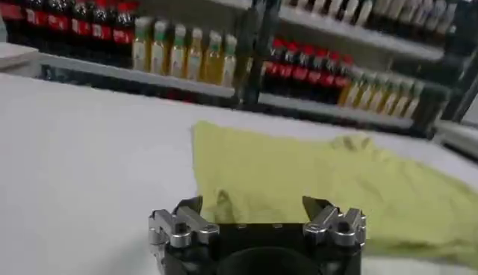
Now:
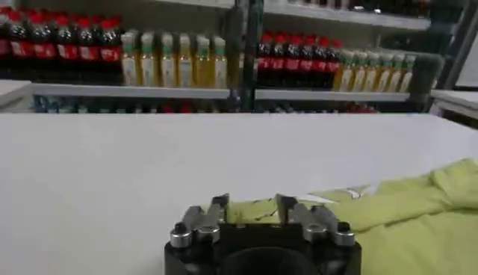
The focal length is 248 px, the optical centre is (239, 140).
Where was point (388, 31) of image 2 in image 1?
[400, 55]
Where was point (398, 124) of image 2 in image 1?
[394, 147]
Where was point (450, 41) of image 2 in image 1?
[460, 76]
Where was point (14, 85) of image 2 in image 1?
[20, 50]
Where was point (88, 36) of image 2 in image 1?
[103, 15]
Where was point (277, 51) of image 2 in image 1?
[287, 59]
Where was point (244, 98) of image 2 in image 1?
[248, 100]
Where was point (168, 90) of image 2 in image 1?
[174, 80]
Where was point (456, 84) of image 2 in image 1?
[463, 118]
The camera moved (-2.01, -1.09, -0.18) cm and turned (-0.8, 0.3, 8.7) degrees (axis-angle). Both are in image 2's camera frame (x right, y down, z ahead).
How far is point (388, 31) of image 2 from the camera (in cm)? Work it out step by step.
Same point in image 1: (400, 55)
Lens distortion: small
Corrected for the turn = (400, 55) rotated by (0.8, -0.3, -8.7) degrees = (384, 28)
Parallax in x = 384 - 388 = -4 px, too small to triangulate
Estimated depth ≈ 147.9 cm
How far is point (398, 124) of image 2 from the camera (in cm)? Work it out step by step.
Same point in image 1: (394, 147)
Lens distortion: small
Corrected for the turn = (394, 147) rotated by (0.8, -0.3, -8.7) degrees = (391, 120)
Parallax in x = 391 - 398 = -7 px, too small to triangulate
Estimated depth ≈ 64.9 cm
